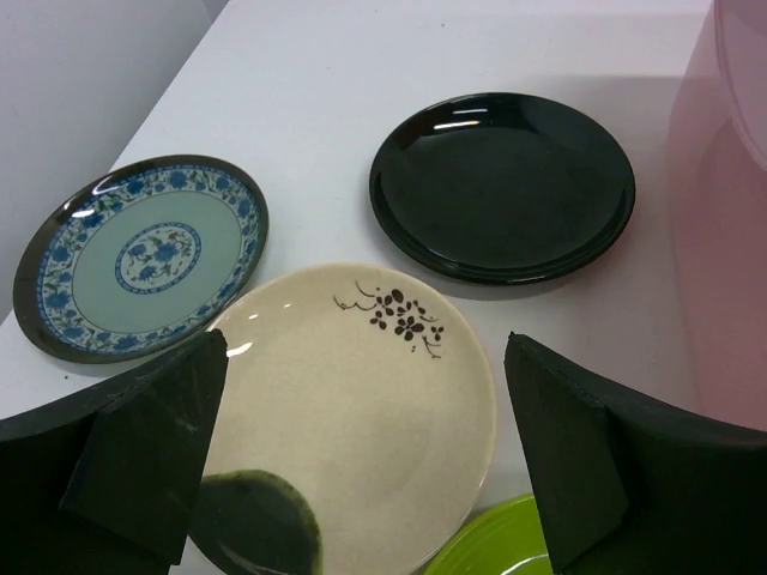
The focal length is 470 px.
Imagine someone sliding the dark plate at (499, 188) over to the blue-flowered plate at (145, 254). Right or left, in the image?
Left.
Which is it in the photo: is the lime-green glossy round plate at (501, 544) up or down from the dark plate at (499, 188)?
Down.
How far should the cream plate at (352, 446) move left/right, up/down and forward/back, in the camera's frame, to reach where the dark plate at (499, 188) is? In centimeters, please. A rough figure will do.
Right by 8cm, then up by 13cm, then forward by 7cm.
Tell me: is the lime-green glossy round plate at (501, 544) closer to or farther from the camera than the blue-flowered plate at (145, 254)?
Closer.
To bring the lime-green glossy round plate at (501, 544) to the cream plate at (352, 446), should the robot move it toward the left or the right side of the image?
Left.
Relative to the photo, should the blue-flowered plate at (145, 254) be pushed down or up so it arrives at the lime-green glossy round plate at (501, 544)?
Down.
